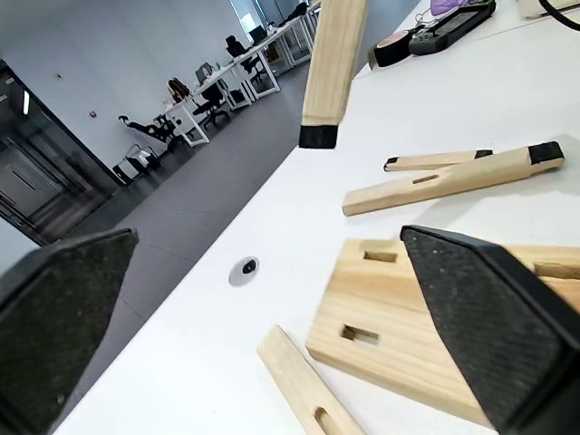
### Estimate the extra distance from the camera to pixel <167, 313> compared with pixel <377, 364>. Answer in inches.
10.4 inches.

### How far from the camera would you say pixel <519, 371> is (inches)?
2.0 inches.

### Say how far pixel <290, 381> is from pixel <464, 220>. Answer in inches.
9.9 inches.

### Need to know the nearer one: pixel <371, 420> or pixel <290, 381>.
Pixel <371, 420>.

